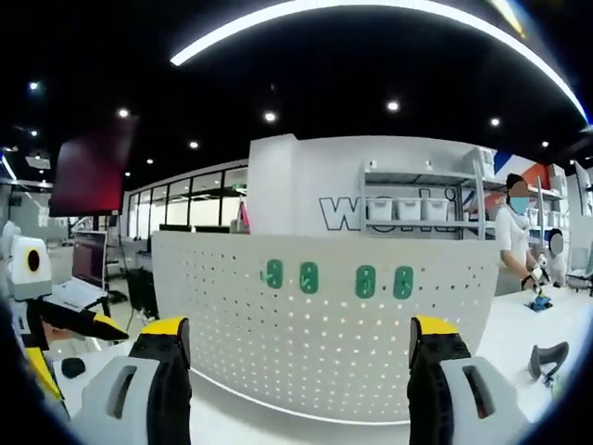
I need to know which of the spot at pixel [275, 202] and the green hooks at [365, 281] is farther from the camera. The spot at pixel [275, 202].
